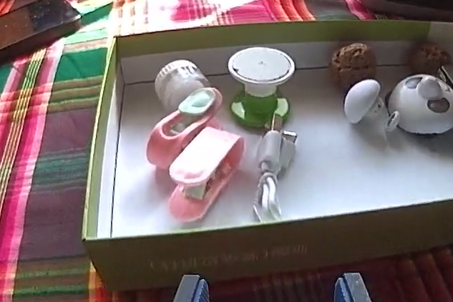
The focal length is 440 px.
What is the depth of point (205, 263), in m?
0.158
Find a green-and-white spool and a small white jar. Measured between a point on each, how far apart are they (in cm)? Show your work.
Green-and-white spool: pixel (260, 85), depth: about 21.4 cm
Small white jar: pixel (178, 80), depth: about 22.3 cm
Gap in the image plane: about 4.3 cm
Depth gap = 22.3 - 21.4 = 0.9 cm
Total distance = sqrt(gap in the image plane^2 + depth gap^2) = sqrt(4.3^2 + 0.9^2) = 4.4 cm
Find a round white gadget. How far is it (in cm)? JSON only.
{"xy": [423, 106], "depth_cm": 23.1}
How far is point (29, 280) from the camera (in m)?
0.167
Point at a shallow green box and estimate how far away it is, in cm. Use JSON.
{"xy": [328, 242], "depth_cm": 16.4}
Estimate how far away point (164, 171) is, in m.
0.210
